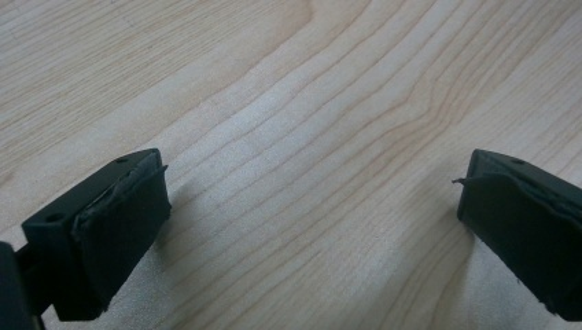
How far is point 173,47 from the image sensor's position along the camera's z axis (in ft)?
0.406

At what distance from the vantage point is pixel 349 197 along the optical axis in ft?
0.324

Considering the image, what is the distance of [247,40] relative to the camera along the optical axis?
0.125m

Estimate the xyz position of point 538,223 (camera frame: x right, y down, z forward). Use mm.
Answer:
(52, 12, 62)

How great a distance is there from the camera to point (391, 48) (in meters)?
0.123

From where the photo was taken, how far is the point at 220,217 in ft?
0.316

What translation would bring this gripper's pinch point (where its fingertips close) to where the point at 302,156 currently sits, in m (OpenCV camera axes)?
(-0.006, -0.005, -0.007)

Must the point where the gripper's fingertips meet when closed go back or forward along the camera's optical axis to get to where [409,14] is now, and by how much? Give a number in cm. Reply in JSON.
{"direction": "forward", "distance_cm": 1.9}

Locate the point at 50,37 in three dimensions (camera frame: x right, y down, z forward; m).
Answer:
(-0.103, -0.054, 0.126)

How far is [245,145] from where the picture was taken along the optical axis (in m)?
0.106

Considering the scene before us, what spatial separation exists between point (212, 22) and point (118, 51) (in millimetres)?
41

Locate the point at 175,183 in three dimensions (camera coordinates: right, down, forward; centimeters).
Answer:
(-3.9, 0.6, 10.1)

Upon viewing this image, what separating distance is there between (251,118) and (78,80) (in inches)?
2.85

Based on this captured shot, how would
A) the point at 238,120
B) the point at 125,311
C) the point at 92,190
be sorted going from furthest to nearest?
1. the point at 238,120
2. the point at 125,311
3. the point at 92,190

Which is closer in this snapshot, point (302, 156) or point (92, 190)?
point (92, 190)

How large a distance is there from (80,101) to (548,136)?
176 mm

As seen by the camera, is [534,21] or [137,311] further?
[534,21]

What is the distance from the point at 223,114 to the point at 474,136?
92 millimetres

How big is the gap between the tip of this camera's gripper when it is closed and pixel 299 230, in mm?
26

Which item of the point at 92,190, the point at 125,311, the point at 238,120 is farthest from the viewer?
the point at 238,120

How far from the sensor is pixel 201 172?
103mm

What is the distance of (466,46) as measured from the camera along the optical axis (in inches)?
4.85

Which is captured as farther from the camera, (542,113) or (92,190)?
(542,113)

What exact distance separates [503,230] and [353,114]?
0.195 feet

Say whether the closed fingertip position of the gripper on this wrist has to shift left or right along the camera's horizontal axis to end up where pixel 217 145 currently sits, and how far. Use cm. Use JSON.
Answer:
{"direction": "left", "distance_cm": 3.6}

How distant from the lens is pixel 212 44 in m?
0.124

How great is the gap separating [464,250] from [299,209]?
0.053 m
